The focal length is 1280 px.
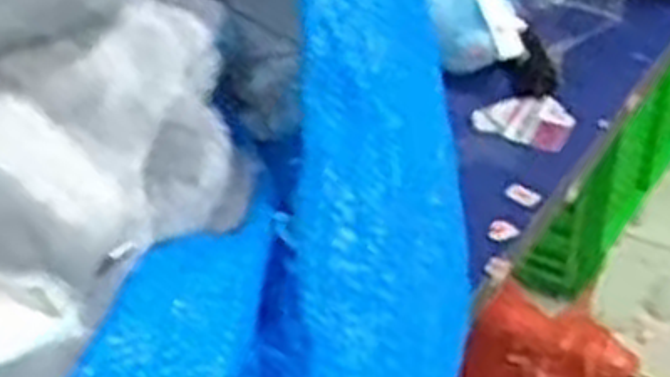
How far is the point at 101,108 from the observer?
0.40 meters

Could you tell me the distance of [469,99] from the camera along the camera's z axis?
0.60 m

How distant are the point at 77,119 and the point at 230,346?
3.45 inches

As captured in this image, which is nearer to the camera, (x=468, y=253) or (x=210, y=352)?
(x=210, y=352)

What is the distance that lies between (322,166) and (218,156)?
0.04m

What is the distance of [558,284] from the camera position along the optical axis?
49.32 inches

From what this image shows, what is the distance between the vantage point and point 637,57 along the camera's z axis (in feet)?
2.09

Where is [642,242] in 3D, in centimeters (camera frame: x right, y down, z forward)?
(32.2, 5.6, 133.5)

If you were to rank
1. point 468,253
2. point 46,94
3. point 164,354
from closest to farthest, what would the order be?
point 164,354 → point 46,94 → point 468,253

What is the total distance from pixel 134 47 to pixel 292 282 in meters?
0.09

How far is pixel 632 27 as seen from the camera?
654 millimetres

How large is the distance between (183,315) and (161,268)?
0.89 inches

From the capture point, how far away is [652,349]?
125.6cm

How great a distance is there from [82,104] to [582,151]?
264 millimetres

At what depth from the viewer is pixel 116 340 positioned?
347mm

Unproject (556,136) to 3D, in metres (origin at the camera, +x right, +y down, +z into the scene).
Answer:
(0.101, -0.024, 0.582)

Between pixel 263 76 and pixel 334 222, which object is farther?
pixel 263 76

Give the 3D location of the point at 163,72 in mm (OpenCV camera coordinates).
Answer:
(-56, -38, 417)

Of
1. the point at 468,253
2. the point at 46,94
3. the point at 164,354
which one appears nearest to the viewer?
the point at 164,354

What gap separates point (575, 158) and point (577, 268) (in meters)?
0.69

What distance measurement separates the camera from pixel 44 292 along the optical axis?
1.192 ft

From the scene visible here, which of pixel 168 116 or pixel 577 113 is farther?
pixel 577 113

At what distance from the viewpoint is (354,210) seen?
0.41 meters
